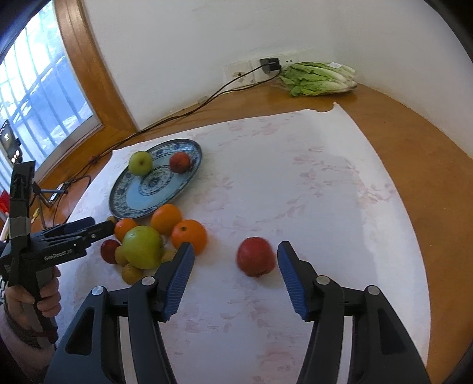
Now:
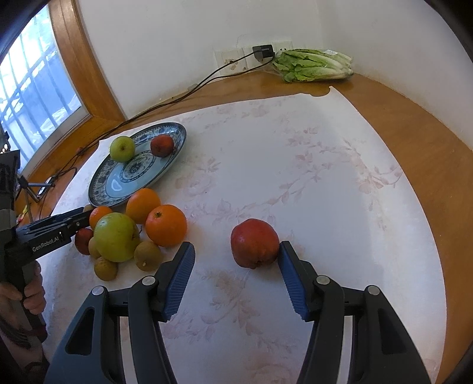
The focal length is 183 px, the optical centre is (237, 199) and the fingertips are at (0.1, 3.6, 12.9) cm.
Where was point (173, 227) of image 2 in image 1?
[196, 239]
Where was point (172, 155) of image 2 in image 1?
[189, 172]
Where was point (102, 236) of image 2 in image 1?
[132, 247]
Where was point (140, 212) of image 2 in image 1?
[165, 226]
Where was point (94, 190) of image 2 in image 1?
[114, 201]
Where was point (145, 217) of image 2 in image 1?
[170, 230]
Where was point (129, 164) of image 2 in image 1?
[147, 177]
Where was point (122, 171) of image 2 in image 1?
[141, 184]
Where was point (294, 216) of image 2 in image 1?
[298, 229]
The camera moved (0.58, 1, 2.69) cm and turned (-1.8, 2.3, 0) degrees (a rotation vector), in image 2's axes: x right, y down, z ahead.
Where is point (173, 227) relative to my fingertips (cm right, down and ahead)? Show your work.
In image 1: (196, 239)
Lens distortion: too large to triangulate
Estimated depth ~ 13.3 cm
Right of the camera ~ -4.9 cm
Down from the camera ~ 2.1 cm
From the fingertips = (right, down, depth) - fingertips = (-4.9, 2.1, 13.3) - (0.1, 3.6, 12.9) = (-5.0, -1.5, 0.4) cm
Between the fingers? no
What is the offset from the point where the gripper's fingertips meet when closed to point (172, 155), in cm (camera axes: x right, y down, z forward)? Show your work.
In image 1: (189, 172)
Lens distortion: too large to triangulate
Estimated depth ~ 22.1 cm
Right of the camera ~ -8.4 cm
Down from the camera ~ -5.7 cm
From the fingertips = (right, down, depth) - fingertips = (-8.4, -5.7, 22.1) - (0.1, 3.6, 12.9) = (-8.5, -9.3, 9.2) cm
Between the fingers? no
